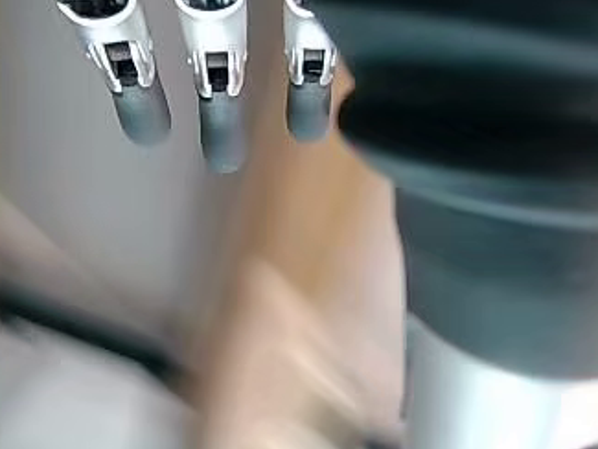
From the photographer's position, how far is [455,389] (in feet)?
0.233

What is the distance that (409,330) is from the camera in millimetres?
75

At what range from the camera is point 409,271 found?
0.234 feet

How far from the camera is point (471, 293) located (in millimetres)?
65

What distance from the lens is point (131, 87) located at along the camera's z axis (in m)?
0.166

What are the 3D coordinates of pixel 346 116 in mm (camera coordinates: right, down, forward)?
(6, -13, 67)

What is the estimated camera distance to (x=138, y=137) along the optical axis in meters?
0.183

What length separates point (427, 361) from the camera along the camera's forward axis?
7.3cm

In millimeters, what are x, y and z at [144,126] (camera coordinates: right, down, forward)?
(-51, -33, 180)

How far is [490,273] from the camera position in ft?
0.204

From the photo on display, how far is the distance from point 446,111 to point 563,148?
0.037ft

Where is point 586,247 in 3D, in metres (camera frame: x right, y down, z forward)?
(0.028, 0.002, 0.056)

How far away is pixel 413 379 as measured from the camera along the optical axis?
2.99 inches

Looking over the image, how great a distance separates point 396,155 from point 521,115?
0.042 ft
